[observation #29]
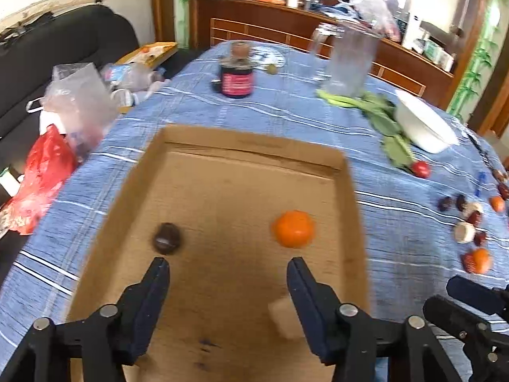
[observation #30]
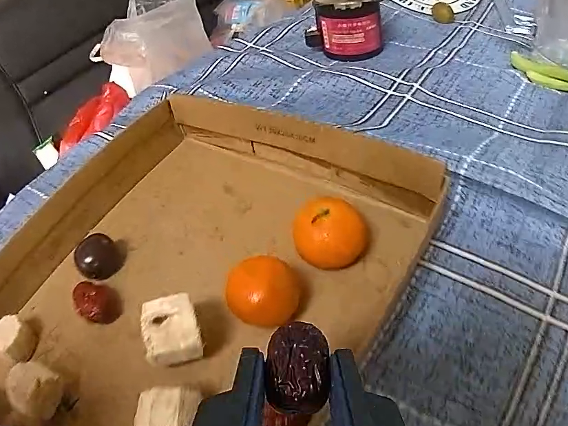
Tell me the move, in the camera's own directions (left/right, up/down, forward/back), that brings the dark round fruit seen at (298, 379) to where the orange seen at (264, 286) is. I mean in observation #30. left 1.3 cm, then up 1.9 cm, then forward 7.1 cm
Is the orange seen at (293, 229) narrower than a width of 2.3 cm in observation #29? nope
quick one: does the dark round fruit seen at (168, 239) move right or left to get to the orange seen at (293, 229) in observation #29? right
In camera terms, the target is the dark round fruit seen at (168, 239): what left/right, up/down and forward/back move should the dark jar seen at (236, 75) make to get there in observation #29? left 5.9 cm, then down 21.5 cm, then back 14.3 cm
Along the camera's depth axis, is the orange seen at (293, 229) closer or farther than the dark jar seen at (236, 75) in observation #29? closer
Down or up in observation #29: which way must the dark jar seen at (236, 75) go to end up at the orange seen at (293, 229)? down
